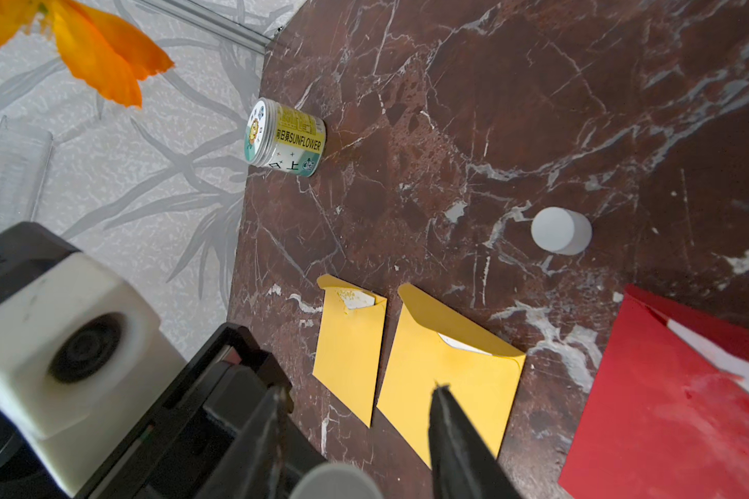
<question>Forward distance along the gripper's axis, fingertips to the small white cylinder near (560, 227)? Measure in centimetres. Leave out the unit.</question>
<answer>10.4</answer>
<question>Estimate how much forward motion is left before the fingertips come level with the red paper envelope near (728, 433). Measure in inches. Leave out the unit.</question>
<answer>1.1</answer>
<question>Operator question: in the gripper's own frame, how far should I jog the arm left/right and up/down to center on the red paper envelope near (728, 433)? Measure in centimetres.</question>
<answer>right: 15.3, then down: 5.4</answer>
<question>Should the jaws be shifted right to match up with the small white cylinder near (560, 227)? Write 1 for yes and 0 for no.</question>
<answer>1</answer>
